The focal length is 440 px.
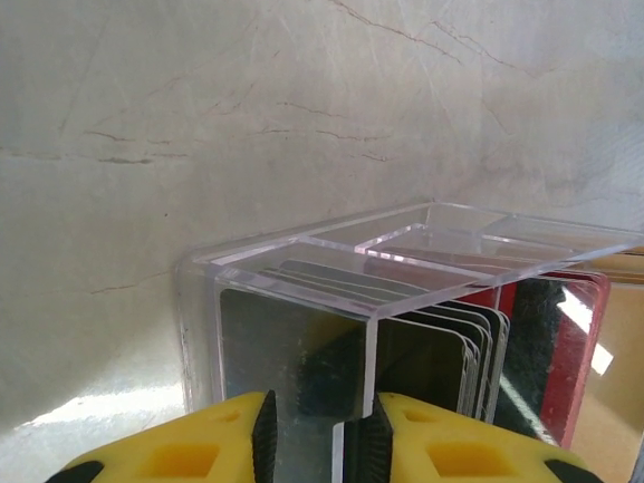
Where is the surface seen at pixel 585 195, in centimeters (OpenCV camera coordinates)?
(15.4, -2.7, 25.6)

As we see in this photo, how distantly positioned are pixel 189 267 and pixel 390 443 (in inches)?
2.37

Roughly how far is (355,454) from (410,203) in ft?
0.28

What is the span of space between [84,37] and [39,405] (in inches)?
2.89

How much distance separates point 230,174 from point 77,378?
0.184 feet

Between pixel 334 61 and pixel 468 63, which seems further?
pixel 468 63

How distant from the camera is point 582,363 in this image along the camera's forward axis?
0.348 ft

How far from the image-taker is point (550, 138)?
0.21 metres

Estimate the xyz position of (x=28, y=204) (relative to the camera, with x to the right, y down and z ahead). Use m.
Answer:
(-0.054, -0.007, 0.079)

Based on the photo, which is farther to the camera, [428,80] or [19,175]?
[428,80]

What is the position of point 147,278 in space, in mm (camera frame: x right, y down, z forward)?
(-39, 8, 97)

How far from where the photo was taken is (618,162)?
0.28 m

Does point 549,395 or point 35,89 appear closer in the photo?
point 35,89

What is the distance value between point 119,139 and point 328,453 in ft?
0.25

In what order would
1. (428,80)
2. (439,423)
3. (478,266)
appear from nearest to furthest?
1. (439,423)
2. (478,266)
3. (428,80)

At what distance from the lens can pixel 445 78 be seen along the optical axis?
0.15 metres

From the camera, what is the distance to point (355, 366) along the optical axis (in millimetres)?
81

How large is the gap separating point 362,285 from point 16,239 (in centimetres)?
6.7

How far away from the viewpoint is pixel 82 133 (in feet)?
0.27

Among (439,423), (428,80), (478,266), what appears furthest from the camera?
(428,80)

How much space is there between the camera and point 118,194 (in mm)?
89

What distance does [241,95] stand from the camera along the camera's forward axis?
101mm

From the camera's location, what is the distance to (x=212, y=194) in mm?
103
